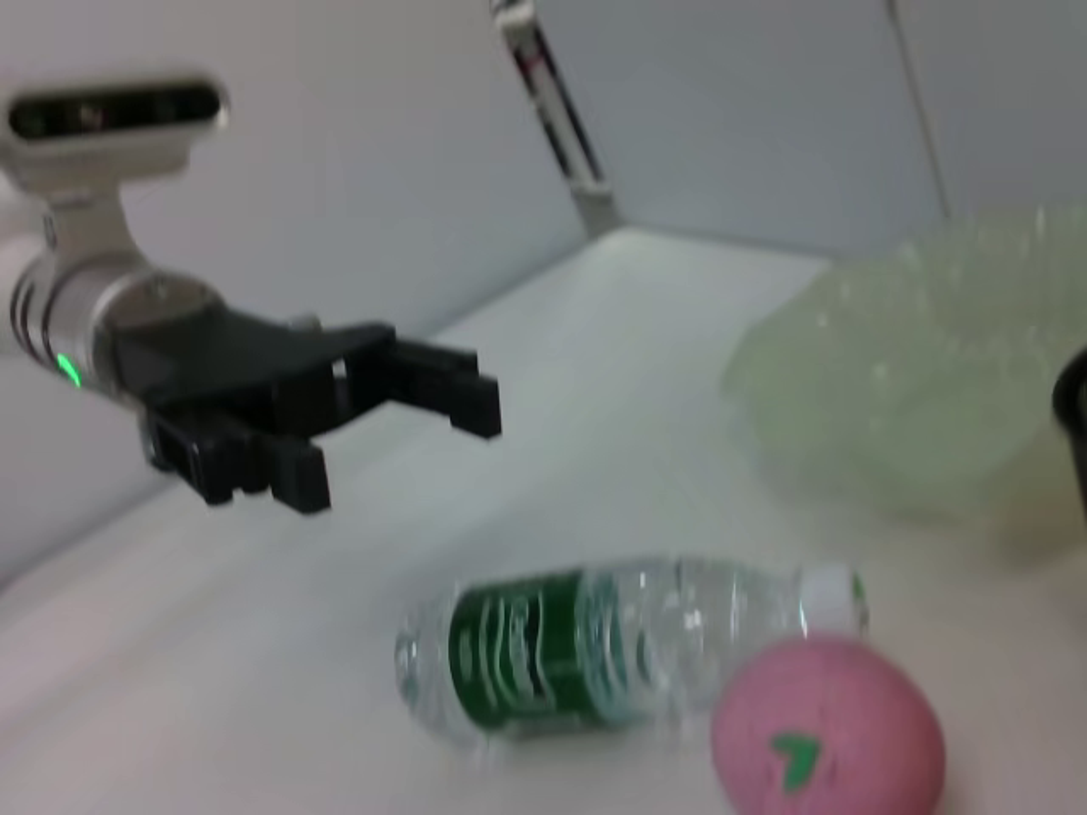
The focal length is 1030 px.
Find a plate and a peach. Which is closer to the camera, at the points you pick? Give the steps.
Plate: pixel (918, 382), depth: about 52.2 cm
Peach: pixel (827, 727), depth: about 29.4 cm
Comparison: 29.4 < 52.2
Closer to the camera: peach
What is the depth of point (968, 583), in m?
0.396
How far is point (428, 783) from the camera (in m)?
0.419
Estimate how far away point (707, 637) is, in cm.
36.6
